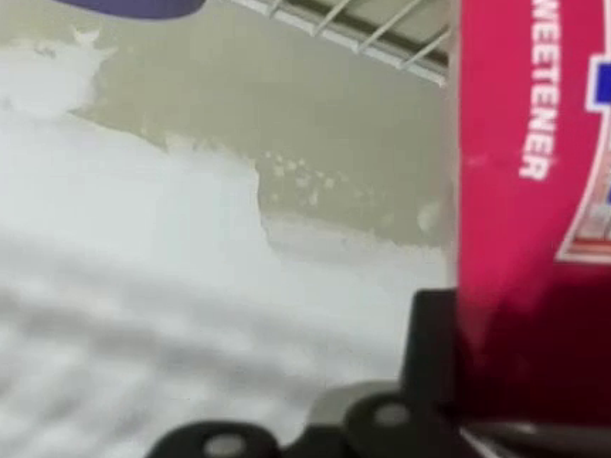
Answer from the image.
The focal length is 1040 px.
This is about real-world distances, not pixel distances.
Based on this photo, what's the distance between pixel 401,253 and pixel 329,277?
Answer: 43 mm
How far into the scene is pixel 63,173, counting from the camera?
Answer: 532 mm
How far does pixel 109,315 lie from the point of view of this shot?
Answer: 531 mm
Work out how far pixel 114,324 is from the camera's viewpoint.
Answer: 531 mm
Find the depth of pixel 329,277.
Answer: 560 mm
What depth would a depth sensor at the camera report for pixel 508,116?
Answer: 140 mm
